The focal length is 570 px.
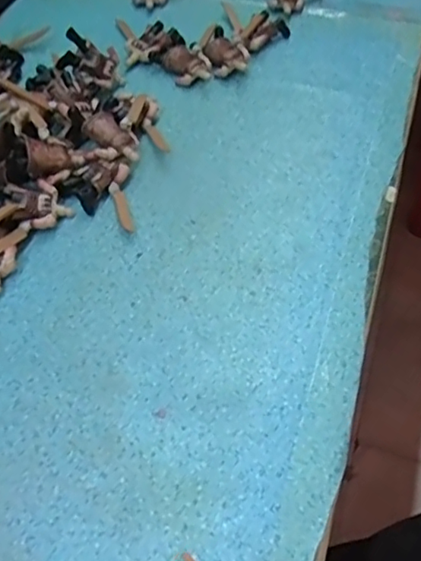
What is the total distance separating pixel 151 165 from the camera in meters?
0.456

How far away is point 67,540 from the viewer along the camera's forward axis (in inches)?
12.14

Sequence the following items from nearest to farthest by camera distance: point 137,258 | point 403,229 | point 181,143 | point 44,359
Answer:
point 44,359, point 137,258, point 181,143, point 403,229

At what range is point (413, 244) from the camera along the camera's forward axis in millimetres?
1233

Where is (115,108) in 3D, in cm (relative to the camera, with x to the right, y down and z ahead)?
(-7.8, -14.2, 46.7)

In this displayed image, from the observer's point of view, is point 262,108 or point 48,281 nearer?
point 48,281

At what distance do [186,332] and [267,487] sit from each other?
10.9 centimetres

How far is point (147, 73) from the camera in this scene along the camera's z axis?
51.8 cm

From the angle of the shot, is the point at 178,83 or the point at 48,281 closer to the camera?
the point at 48,281

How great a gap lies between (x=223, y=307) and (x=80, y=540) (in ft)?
0.519

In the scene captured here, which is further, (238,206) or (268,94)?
(268,94)

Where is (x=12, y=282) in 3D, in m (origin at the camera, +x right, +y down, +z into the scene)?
(-0.136, 0.001, 0.401)

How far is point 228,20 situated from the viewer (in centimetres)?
54.6

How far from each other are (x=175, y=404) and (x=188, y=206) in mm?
155

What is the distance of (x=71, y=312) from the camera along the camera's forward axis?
0.386 meters

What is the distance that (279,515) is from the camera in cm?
30.8

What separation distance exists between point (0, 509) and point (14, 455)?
0.029 metres

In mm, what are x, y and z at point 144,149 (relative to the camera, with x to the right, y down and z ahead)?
(-54, -107, 464)

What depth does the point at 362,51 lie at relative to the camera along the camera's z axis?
0.519 metres

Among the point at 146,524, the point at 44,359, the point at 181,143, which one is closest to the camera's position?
the point at 146,524

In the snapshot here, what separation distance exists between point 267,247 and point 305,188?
6.5 cm

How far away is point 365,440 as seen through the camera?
3.396ft

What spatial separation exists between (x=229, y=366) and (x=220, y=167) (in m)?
0.171
